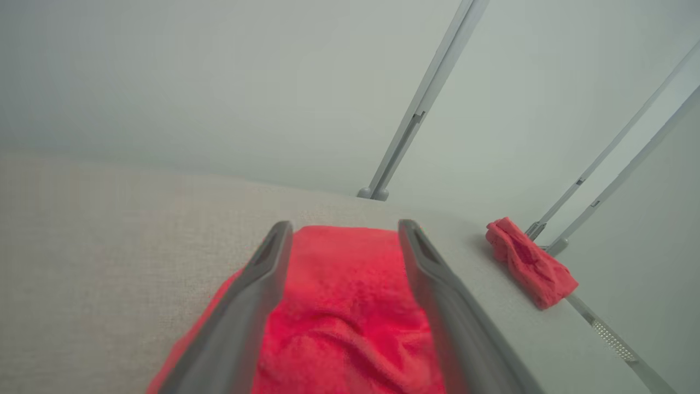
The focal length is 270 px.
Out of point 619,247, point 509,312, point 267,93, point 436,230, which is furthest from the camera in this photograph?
point 619,247

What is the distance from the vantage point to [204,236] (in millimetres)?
255

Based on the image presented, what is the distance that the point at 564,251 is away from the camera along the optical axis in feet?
3.88

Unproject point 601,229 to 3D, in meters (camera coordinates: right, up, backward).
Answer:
(1.043, -0.082, -1.071)

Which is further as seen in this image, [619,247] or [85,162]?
[619,247]

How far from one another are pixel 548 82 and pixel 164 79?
1004 millimetres

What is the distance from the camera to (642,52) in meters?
0.83

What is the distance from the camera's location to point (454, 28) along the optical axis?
607mm

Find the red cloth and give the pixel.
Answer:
(344,306)

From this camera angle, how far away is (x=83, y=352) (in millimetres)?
147

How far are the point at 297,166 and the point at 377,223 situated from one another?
0.36 m

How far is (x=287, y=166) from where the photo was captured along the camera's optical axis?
68.2cm

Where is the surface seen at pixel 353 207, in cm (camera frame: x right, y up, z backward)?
(0.7, 0.2, -42.4)

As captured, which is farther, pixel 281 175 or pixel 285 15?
pixel 281 175

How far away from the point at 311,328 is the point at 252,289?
0.165 ft

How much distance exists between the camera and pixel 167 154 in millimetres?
567

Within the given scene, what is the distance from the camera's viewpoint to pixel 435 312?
0.07 m

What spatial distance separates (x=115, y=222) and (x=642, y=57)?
57.07 inches
